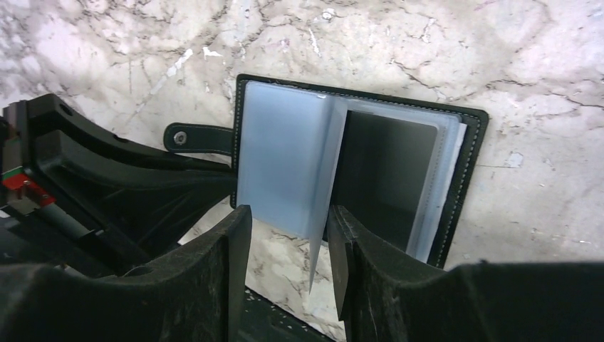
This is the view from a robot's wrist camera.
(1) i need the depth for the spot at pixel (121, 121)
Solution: roughly 11.7 inches
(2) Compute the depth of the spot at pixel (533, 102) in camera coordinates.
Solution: roughly 5.7 inches
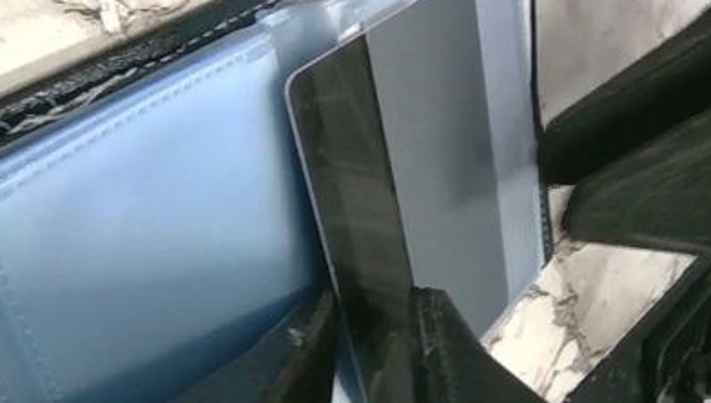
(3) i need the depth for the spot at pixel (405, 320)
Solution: roughly 6.4 inches
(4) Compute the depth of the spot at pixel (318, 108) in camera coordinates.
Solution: roughly 5.2 inches
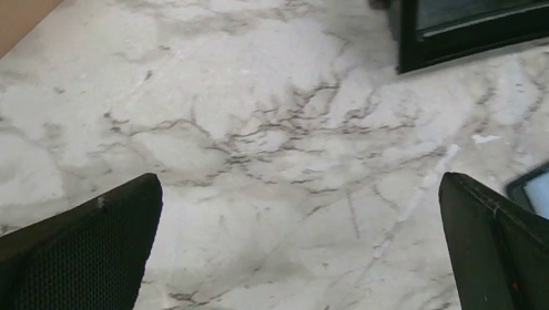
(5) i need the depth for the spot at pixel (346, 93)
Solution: roughly 12.1 inches
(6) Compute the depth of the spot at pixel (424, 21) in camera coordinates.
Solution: roughly 11.9 inches
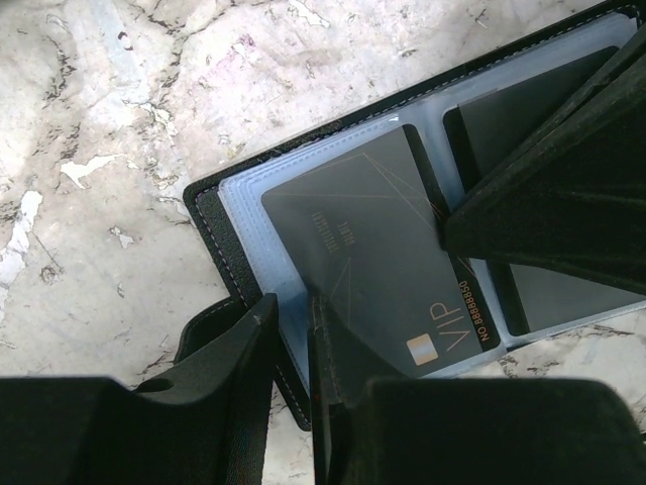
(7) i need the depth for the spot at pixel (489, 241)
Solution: roughly 5.1 inches
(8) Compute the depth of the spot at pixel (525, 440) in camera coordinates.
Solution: roughly 1.2 inches
